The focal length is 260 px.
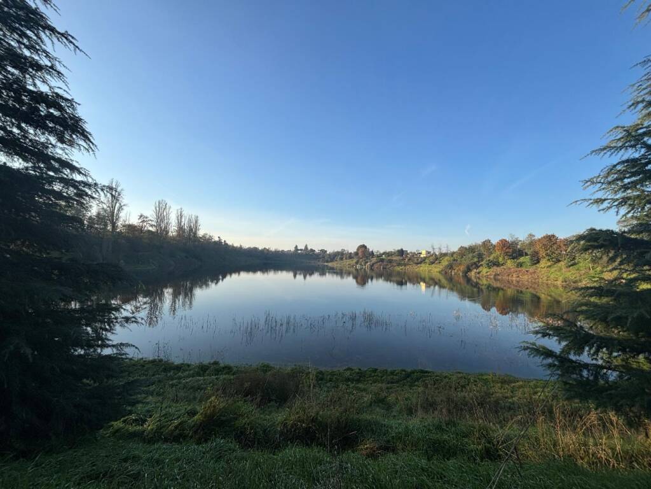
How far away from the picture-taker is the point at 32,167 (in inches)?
151

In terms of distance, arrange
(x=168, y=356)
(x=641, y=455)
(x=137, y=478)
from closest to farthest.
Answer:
1. (x=137, y=478)
2. (x=641, y=455)
3. (x=168, y=356)

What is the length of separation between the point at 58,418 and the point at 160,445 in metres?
1.31

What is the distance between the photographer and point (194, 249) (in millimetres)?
71062

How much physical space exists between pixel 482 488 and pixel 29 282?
19.6ft

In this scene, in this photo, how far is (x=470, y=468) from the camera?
10.4 feet

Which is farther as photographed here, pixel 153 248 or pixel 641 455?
pixel 153 248

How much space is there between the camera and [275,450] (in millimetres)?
3928

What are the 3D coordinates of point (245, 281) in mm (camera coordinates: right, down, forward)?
(-13799, 6272, 44062)

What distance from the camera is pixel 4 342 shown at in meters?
2.92

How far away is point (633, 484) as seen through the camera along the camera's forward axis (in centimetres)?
257

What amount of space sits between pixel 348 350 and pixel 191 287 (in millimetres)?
25560

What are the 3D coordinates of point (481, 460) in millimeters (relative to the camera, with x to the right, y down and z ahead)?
(2304, 3186, 3791)

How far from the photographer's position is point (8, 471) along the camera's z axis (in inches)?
97.9

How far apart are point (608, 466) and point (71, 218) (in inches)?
328

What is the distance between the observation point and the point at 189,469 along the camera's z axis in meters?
2.91

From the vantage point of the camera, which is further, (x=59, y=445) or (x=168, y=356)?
(x=168, y=356)

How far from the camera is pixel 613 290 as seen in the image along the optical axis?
4520mm

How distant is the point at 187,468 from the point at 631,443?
6.02 m

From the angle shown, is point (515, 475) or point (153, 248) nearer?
point (515, 475)

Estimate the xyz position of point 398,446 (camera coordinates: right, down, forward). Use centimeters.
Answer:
(117, 323, 412)

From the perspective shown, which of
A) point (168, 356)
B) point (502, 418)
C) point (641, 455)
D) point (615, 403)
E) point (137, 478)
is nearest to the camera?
point (137, 478)

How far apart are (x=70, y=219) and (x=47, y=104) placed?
1.77 m
